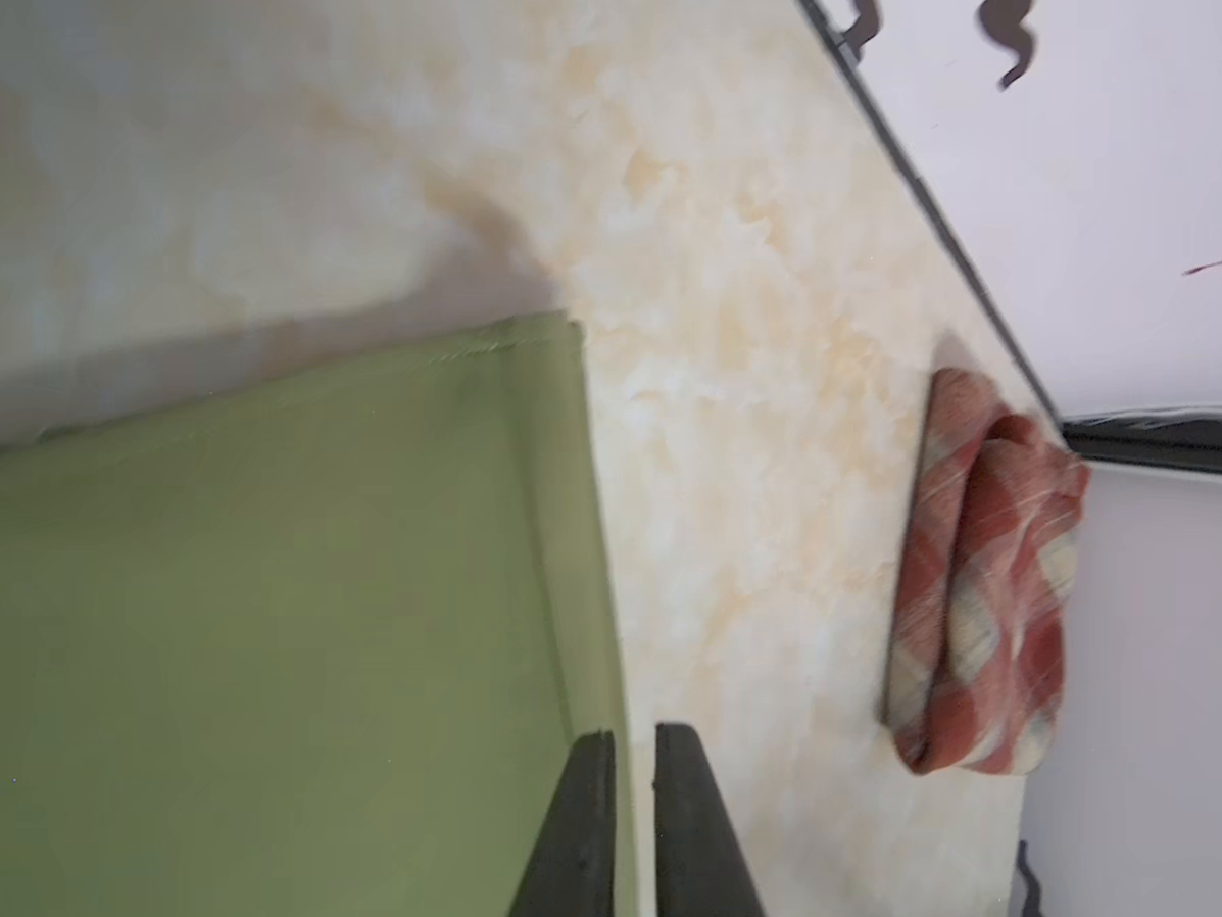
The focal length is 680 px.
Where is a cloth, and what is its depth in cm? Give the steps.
Position in the image: (998, 485)
Edges: (964, 766), (1007, 407)
Apparent span = √((1007 - 964)² + (766 - 407)²) = 362 px
Real span ≈ 20.5 cm
Distance from the camera = focal length · real span / apparent span = 680 · 20.5 / 362 = 38.5 cm
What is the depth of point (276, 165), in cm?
14.9
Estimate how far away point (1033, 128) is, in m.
0.395
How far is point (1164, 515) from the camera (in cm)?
68.8
